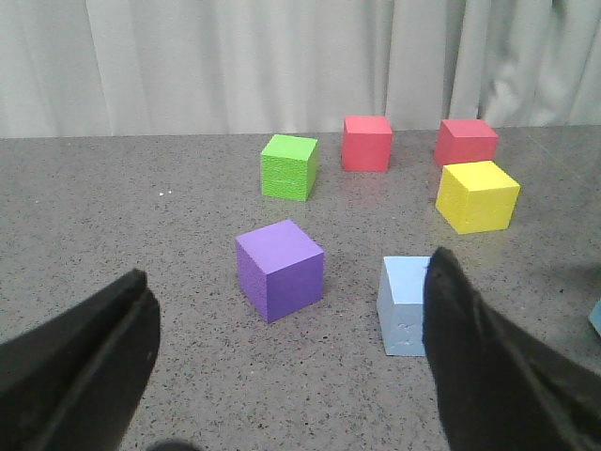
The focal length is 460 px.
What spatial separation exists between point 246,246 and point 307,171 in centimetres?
17.8

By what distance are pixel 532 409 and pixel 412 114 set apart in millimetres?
730

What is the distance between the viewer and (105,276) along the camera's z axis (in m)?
0.46

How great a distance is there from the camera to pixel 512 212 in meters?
0.53

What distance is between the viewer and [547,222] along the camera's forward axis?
1.826 feet

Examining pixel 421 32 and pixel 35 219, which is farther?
pixel 421 32

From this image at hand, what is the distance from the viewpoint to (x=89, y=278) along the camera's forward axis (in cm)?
46.1

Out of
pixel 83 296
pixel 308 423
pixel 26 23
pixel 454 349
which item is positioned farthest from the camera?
pixel 26 23

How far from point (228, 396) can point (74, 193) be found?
0.37 m

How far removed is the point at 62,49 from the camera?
2.151ft

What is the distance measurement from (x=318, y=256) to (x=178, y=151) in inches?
14.67

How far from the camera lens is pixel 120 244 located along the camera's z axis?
0.51 metres

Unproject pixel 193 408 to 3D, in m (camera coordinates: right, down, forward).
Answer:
(-0.080, 0.151, 0.345)

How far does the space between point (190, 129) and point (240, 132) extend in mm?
81

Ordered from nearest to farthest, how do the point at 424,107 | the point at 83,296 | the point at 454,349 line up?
the point at 454,349
the point at 83,296
the point at 424,107

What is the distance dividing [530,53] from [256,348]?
630 millimetres

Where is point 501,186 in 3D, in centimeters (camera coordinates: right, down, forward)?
(22.0, -2.0, 50.7)

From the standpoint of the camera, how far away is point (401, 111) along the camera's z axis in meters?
0.76

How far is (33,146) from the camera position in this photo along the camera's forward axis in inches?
27.60

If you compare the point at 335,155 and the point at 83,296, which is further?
the point at 335,155

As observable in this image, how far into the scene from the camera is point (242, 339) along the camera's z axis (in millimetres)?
399

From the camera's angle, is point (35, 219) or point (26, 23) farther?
point (26, 23)

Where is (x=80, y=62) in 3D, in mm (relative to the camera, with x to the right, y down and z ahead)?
(-318, -204, 668)
